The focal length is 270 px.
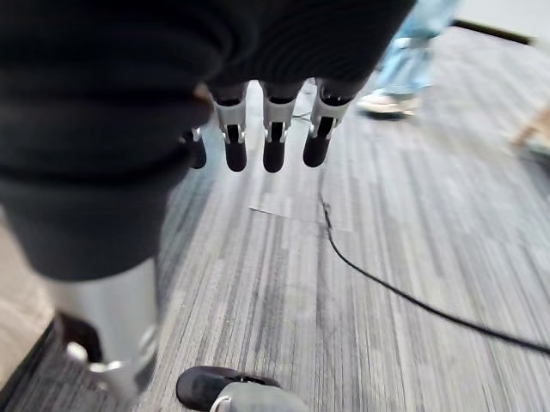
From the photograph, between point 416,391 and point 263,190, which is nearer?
point 416,391

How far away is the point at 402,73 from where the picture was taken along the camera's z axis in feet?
3.502

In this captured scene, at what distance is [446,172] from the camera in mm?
973

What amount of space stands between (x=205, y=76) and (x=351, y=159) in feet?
3.179

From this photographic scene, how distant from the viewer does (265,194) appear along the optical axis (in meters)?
0.817

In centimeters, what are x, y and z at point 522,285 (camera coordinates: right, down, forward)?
(67.2, 16.7, 71.1)

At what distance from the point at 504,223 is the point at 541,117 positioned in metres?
0.562

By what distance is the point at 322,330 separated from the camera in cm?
58.1

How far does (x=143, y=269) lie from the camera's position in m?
0.090

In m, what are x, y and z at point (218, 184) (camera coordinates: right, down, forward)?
(-0.155, -0.118, 0.829)

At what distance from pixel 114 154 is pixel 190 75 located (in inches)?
1.00

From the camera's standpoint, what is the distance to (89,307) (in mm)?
87

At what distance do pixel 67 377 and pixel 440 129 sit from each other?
1458mm

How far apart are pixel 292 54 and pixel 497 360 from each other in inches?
30.78

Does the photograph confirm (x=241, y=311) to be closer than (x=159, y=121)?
No

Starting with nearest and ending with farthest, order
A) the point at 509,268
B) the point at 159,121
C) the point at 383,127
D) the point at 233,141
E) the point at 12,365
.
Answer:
the point at 159,121 < the point at 233,141 < the point at 12,365 < the point at 509,268 < the point at 383,127

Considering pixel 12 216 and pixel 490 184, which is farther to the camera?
pixel 490 184

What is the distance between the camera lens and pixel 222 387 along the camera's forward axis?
456 mm

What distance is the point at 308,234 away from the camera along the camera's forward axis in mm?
737

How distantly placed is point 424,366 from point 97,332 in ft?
2.135

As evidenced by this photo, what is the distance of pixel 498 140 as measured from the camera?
3.796ft

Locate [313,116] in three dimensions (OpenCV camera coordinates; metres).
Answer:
(0.023, -0.056, 0.141)

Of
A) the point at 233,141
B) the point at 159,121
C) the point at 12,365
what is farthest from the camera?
the point at 12,365
